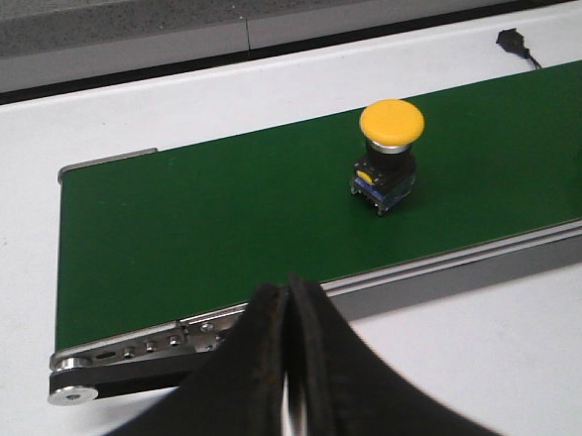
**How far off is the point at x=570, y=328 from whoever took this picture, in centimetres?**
35.9 cm.

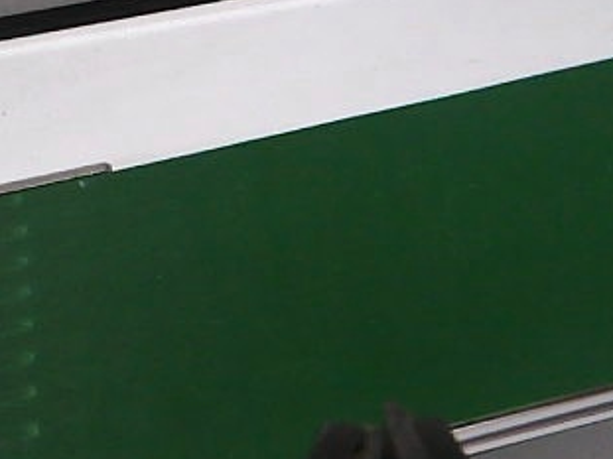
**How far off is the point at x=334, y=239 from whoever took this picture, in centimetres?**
36.5 cm.

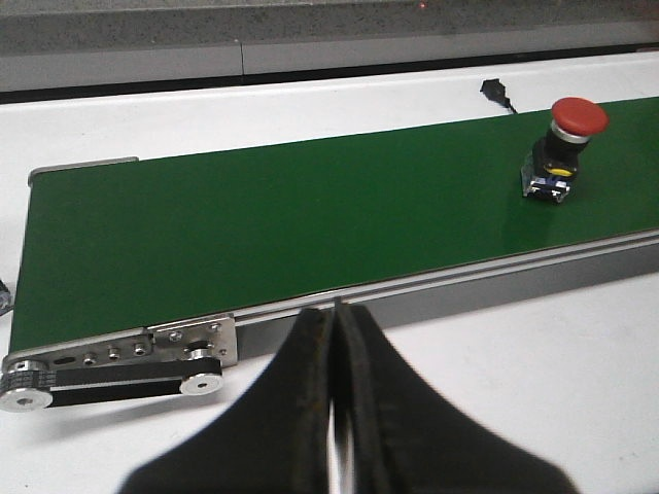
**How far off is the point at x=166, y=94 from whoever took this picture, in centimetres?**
56.0 cm.

